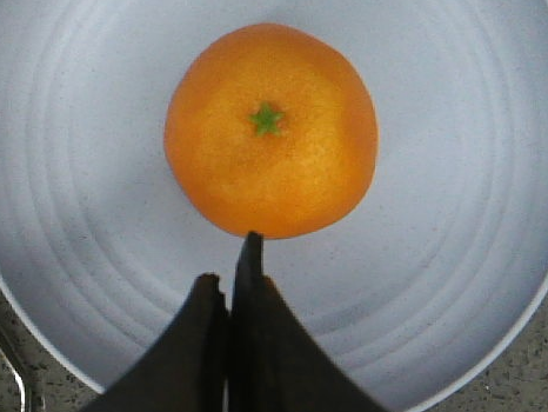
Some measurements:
[INFO] the point at 534,336 observed depth: 9.6 inches.
[INFO] depth reading for the point at 142,61: 9.2 inches.
[INFO] the point at 258,349 depth from viewpoint: 3.6 inches.
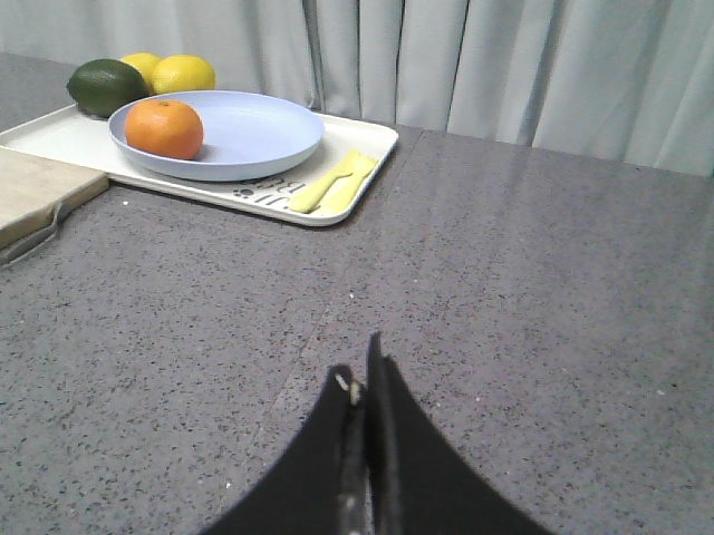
[INFO] the point at 175,97 observed depth: 26.0 inches.
[INFO] depth reading for the point at 160,337: 14.0 inches.
[INFO] the point at 601,289 depth from viewpoint: 17.7 inches.
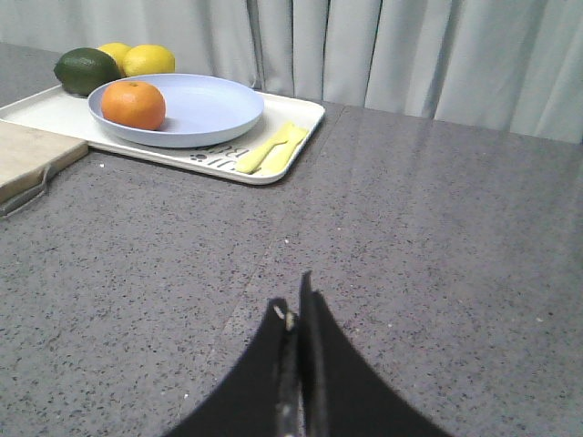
[INFO] the point at 90,244 observed depth: 15.1 inches.
[INFO] depth reading for the point at 209,68: 31.0 inches.
[INFO] the point at 512,249 depth from viewpoint: 17.0 inches.
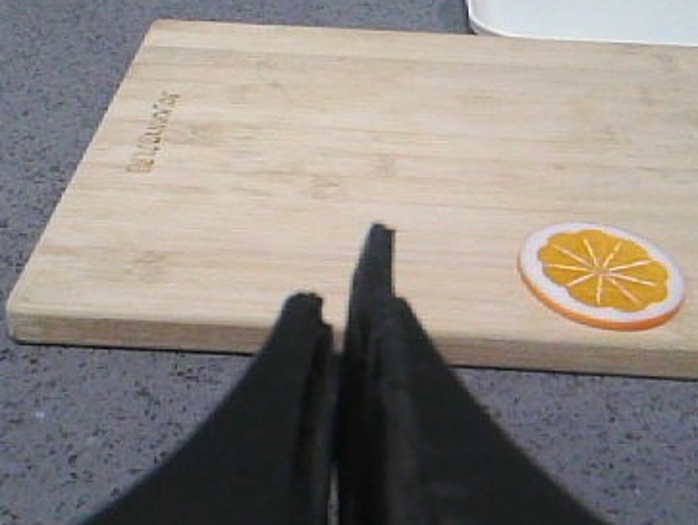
[INFO] the point at 274,415 observed depth: 3.6 inches.
[INFO] depth reading for the point at 172,14: 22.0 inches.
[INFO] the point at 199,510 depth from viewpoint: 2.9 inches.
